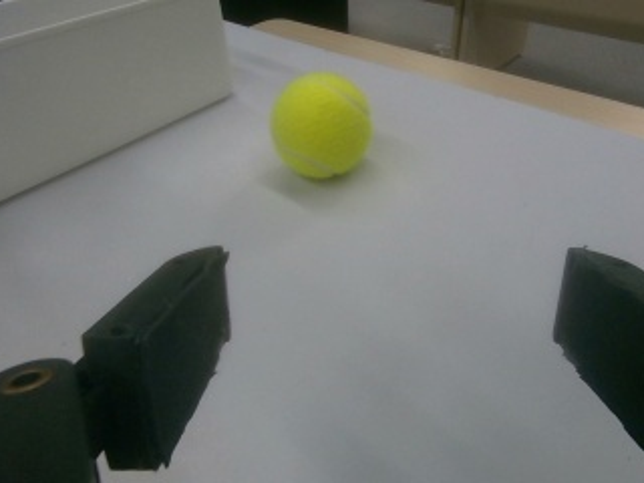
Please determine how far apart point [264, 373] and point [153, 127] are. Measure in millimeters.
Answer: 250 mm
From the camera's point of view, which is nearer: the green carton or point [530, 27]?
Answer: I don't see the green carton anywhere in the frame.
For this image, determine the depth of point [475, 365]. Measure in millimeters.
Answer: 194 mm
Point to the ball, then give the depth in millimeters.
Answer: [320, 123], 263 mm
